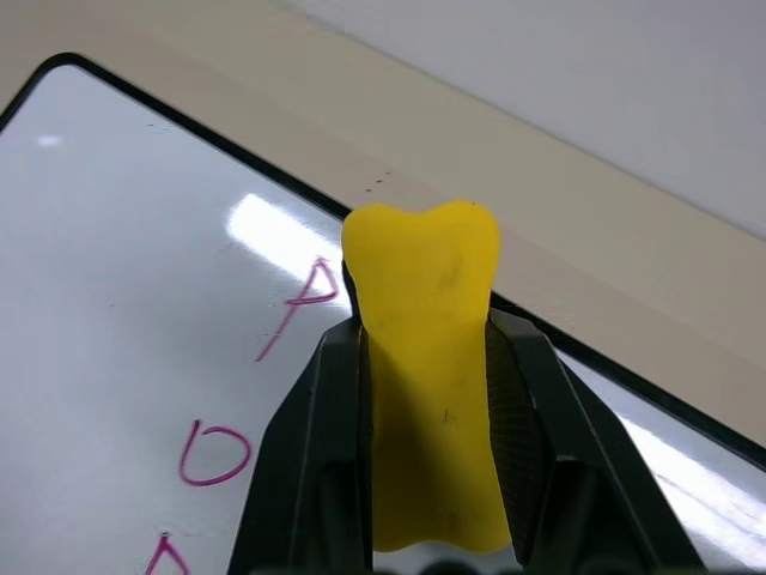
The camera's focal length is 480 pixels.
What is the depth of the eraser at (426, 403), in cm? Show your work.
Actual size ≈ 6.3 cm
Edges: (420, 212), (432, 540)
Apparent size = sqrt((432 - 420)^2 + (540 - 212)^2) = 328 px
Distance = focal length * actual size / apparent size = 480 * 6.3 / 328 = 9.2 cm
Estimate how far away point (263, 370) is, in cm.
13.6
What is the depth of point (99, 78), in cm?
16.7
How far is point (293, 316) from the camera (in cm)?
13.9
